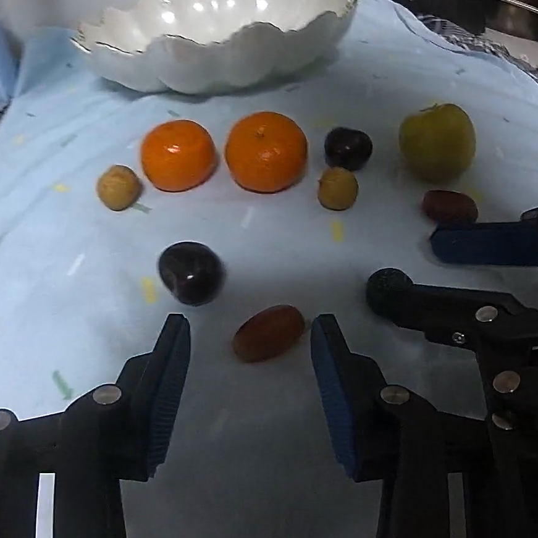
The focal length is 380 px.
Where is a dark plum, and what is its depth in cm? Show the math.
Pixel: (191, 272)
Edges: (166, 247), (216, 297)
Size in pixels = √((216 - 166)² + (297 - 247)²) = 71 px
True size ≈ 3.0 cm
Distance from the camera = focal length × true size / size in pixels = 380 × 3.0 / 71 = 16.1 cm
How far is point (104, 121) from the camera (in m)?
0.293
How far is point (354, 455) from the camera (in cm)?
6.6
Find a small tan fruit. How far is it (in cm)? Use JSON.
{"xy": [117, 188], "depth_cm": 20.8}
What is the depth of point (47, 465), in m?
0.063
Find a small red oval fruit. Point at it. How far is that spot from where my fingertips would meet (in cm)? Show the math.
Where the fingertips would meet: pixel (249, 326), depth ≈ 13.1 cm
Small red oval fruit: pixel (269, 334), depth ≈ 13.9 cm
Forward = object depth - fingertip depth = 13.9 - 13.1 = 0.8 cm
Right of the fingertips ≈ 0.7 cm
Down from the fingertips ≈ 0.6 cm
Distance = √(forward² + right² + down²) = √(0.8² + 0.7² + 0.6²) = 1.2 cm
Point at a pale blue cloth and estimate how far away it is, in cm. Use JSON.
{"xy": [20, 203], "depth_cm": 22.7}
